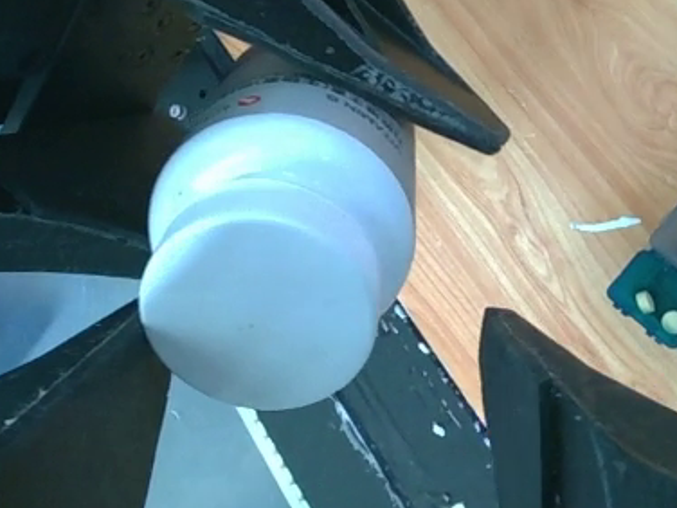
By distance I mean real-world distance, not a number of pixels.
Measured point to point, the spot at (352, 271) and the spot at (56, 489) are 5.0cm apart.
The range from the camera to the spot at (110, 489) is 11.6cm.
In camera coordinates, the spot at (33, 173) has a depth of 16.3cm.
Of the spot at (352, 271) and the spot at (56, 489), the lower depth value goes to the spot at (56, 489).
Going straight from the spot at (33, 173) to the spot at (110, 489) covers 7.7cm.
Depth comparison of the spot at (146, 415) and the spot at (526, 444): the farther is the spot at (146, 415).
